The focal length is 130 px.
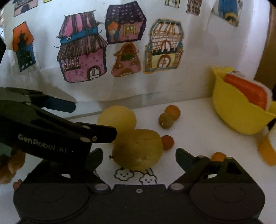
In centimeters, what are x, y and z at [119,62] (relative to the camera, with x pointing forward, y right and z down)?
(18.4, -3.1, -8.7)

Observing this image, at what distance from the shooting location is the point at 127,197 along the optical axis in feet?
0.160

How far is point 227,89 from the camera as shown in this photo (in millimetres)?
197

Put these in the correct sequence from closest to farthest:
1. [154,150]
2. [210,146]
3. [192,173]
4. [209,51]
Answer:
[192,173] < [154,150] < [210,146] < [209,51]

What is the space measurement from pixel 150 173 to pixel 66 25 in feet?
0.787

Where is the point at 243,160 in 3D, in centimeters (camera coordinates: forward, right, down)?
(18.4, 20.7, 8.3)

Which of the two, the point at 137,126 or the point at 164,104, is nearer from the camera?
the point at 137,126

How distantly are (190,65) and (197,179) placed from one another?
0.248m

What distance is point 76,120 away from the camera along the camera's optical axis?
9.14 inches

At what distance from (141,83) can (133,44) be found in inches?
3.01

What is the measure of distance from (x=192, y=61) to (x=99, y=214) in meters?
0.290

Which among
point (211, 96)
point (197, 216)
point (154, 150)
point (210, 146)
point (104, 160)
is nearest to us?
point (197, 216)

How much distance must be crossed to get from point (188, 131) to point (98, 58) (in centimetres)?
20.3

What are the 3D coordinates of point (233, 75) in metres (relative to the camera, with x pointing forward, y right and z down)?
(0.254, 0.242, -0.111)

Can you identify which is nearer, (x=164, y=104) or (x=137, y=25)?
(x=137, y=25)

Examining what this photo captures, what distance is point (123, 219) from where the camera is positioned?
0.121 feet

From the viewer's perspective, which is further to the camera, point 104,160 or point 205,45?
point 205,45

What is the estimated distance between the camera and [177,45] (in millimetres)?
203

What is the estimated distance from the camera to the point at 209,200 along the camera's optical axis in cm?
4.2

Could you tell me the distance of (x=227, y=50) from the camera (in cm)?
25.4

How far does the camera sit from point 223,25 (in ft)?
0.646

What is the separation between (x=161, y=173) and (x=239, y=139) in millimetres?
206

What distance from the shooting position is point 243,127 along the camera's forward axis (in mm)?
209
